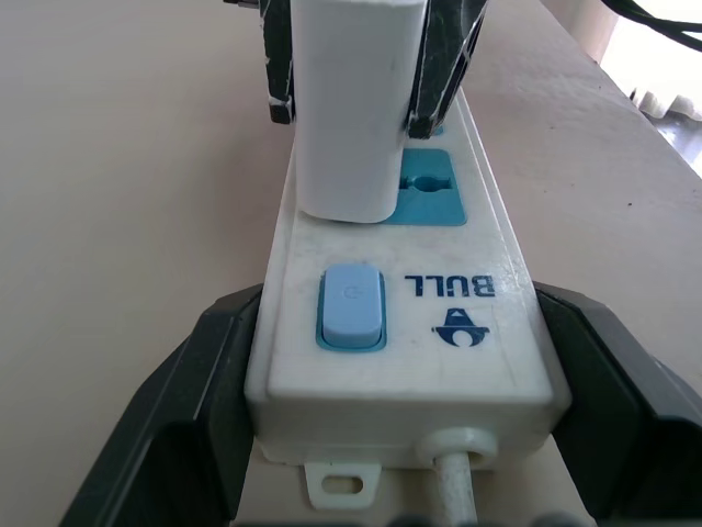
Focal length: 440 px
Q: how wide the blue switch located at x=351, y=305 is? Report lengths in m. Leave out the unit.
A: 0.013
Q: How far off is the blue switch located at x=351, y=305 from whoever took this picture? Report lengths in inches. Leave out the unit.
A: 3.3
